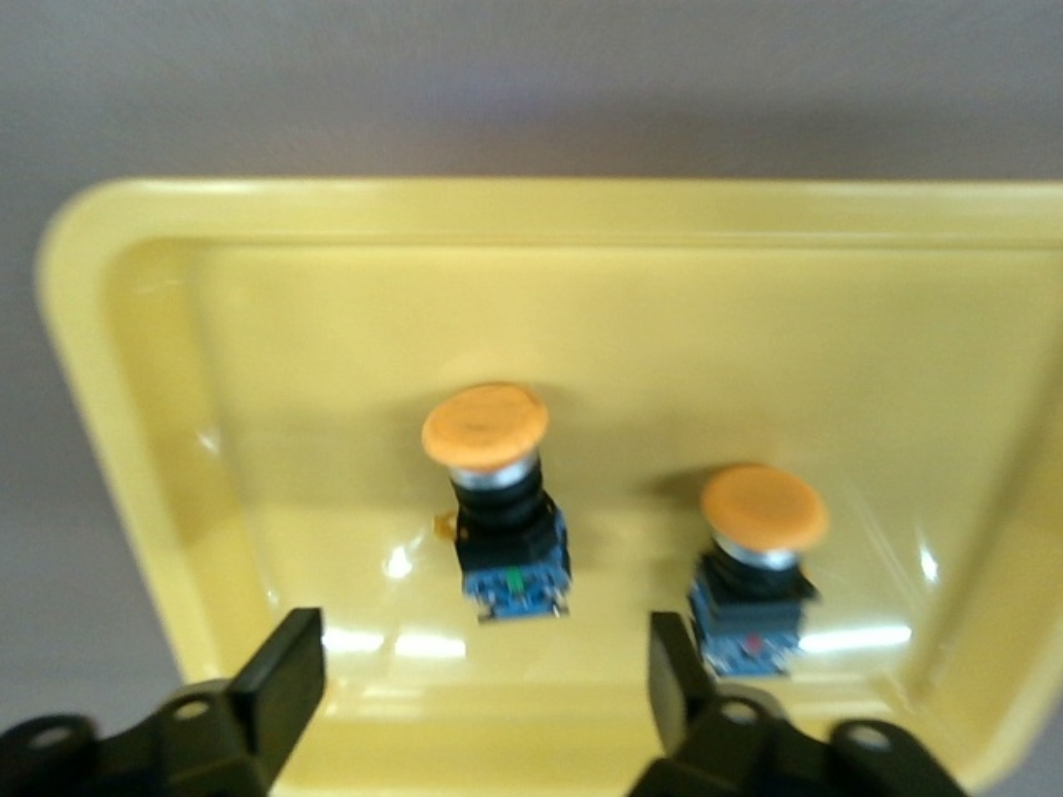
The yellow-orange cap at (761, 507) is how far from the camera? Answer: 213 millimetres
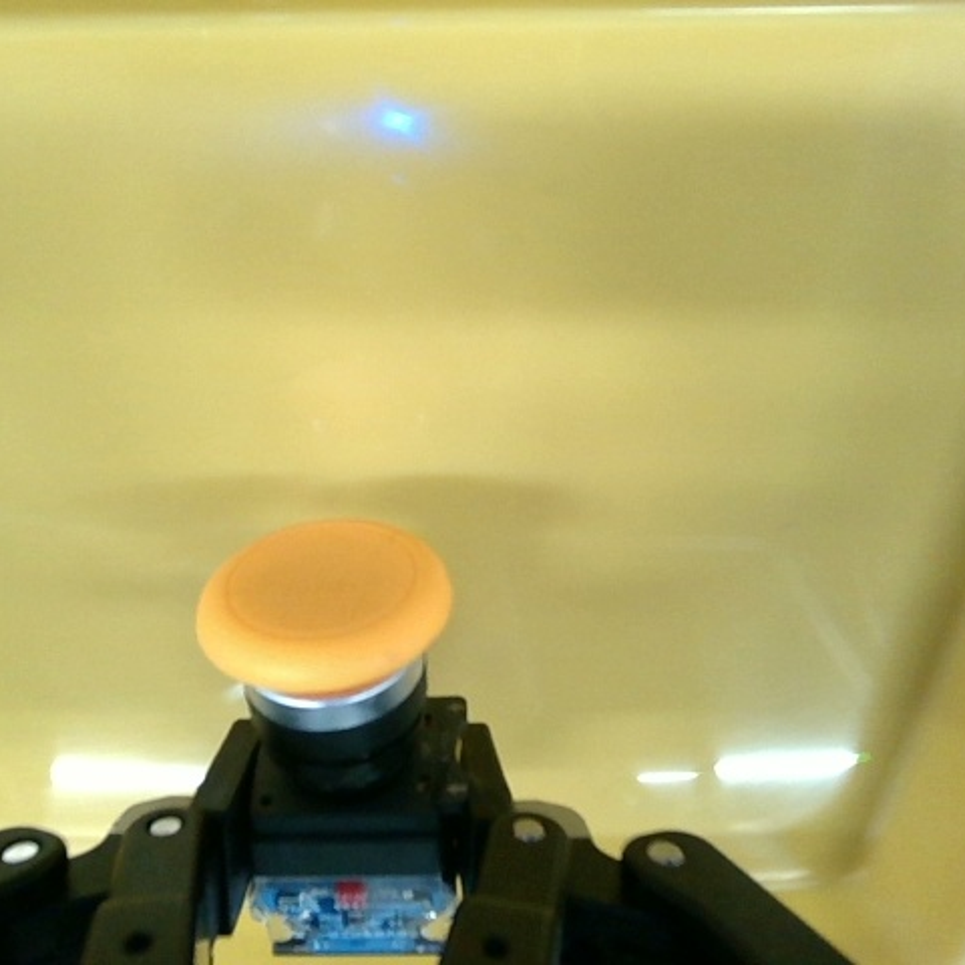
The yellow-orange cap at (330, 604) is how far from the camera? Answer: 124 millimetres
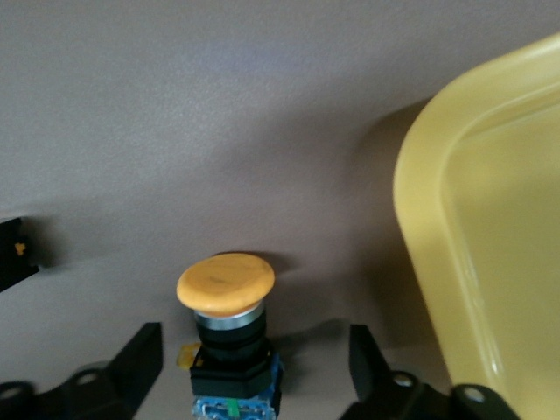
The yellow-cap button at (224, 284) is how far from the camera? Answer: 127 millimetres
